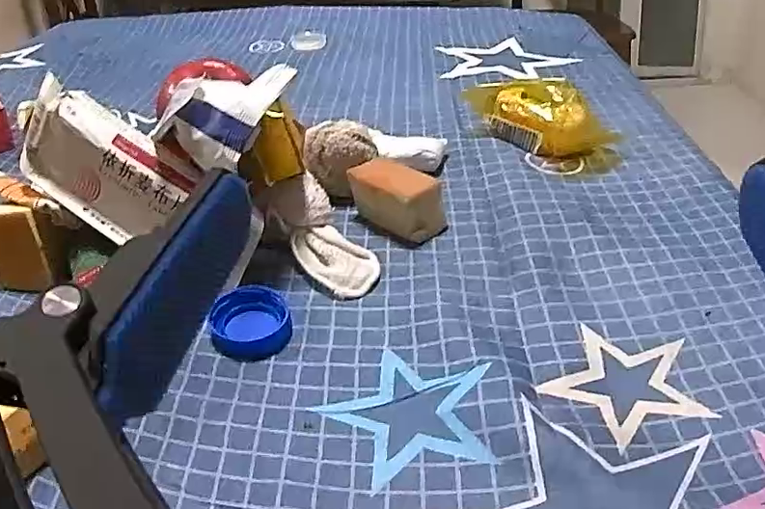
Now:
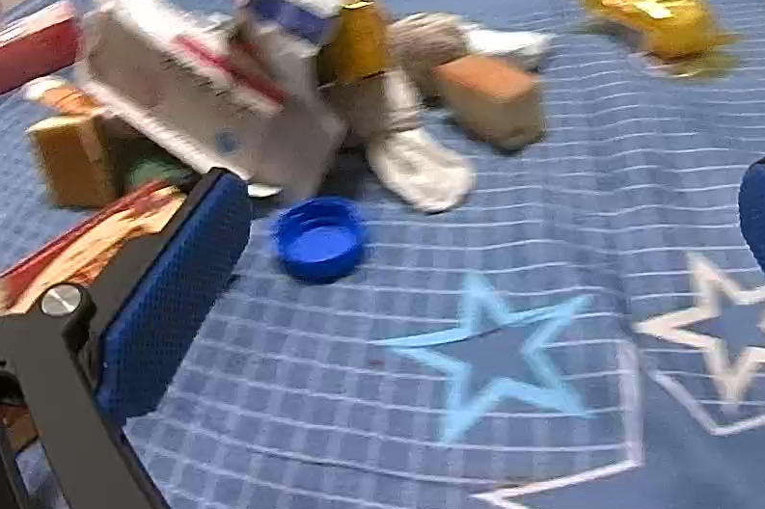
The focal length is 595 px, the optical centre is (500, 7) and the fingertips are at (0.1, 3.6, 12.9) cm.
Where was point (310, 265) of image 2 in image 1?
[244, 344]
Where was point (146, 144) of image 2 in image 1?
[86, 234]
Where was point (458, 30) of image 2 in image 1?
[365, 136]
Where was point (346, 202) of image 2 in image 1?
[271, 290]
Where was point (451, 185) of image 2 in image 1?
[364, 274]
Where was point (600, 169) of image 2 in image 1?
[498, 257]
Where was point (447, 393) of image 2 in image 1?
[373, 449]
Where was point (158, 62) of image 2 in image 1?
[98, 160]
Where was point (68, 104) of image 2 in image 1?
[10, 193]
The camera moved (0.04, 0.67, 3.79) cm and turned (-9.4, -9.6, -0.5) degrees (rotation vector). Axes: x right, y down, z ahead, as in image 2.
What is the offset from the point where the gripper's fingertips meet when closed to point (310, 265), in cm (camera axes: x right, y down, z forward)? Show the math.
In image 1: (244, 344)
Lens distortion: too large to triangulate
Estimated depth ≈ 21.1 cm
Right of the camera ≈ -7.5 cm
Down from the camera ≈ 10.2 cm
Offset = (right, down, depth) - fingertips = (-7.5, 10.2, 21.1) - (0.1, 3.6, 12.9) = (-7.6, 6.6, 8.2) cm
Between the fingers? no
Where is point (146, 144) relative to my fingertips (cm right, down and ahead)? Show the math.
In image 1: (86, 234)
Lens distortion: too large to triangulate
Estimated depth ≈ 25.6 cm
Right of the camera ≈ -17.9 cm
Down from the camera ≈ 6.9 cm
Offset = (right, down, depth) - fingertips = (-17.9, 6.9, 25.6) - (0.1, 3.6, 12.9) = (-18.0, 3.3, 12.7) cm
Between the fingers? no
